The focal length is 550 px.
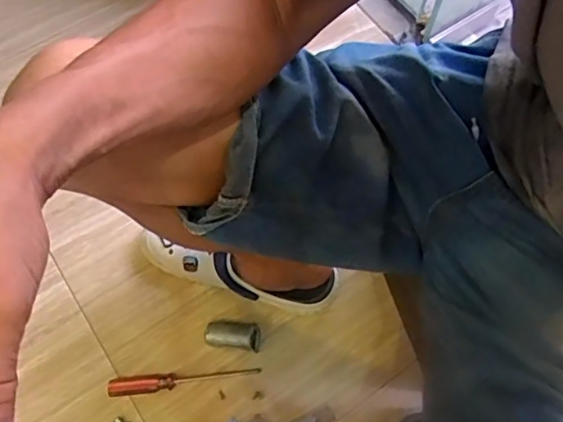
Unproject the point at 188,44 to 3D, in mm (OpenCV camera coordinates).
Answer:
(-54, -97, 320)

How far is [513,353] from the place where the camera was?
417 mm

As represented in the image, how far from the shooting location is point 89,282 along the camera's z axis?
775 millimetres

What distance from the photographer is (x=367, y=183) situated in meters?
0.467

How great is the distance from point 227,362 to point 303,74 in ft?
1.438

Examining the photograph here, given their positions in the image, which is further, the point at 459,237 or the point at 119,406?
the point at 119,406

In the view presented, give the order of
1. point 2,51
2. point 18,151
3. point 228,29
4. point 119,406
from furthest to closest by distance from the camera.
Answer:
point 2,51
point 119,406
point 228,29
point 18,151

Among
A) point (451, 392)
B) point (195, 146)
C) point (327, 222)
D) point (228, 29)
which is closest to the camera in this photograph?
point (228, 29)

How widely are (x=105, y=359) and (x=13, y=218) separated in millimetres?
544

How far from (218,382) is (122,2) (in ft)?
2.164

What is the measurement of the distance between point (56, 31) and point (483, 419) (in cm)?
87.4

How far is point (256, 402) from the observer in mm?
706

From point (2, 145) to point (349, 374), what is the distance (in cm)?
58.0

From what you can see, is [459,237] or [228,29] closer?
[228,29]

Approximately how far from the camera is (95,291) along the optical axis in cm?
76.9

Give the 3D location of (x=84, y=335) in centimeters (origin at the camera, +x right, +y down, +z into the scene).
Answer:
(-26.4, 16.7, 73.6)

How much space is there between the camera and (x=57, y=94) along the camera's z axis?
0.871ft

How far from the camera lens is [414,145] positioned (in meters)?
0.430

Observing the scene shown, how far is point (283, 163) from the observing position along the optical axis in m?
0.422

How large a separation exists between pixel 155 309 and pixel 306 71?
0.447 meters

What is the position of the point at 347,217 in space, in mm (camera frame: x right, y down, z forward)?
(59, 5, 490)

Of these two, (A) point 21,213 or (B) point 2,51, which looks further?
(B) point 2,51

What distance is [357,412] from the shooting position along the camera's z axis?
27.53 inches
